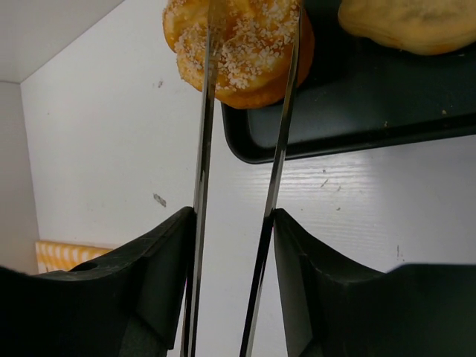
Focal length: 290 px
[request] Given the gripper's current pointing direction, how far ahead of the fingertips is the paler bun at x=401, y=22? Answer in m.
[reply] 0.121 m.
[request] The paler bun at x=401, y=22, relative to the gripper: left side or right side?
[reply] Right.
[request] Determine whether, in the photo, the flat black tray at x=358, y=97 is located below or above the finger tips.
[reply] Above.
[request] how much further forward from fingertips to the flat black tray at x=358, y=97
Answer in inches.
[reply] 5.1 in.
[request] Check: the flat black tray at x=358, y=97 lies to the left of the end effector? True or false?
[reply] False.
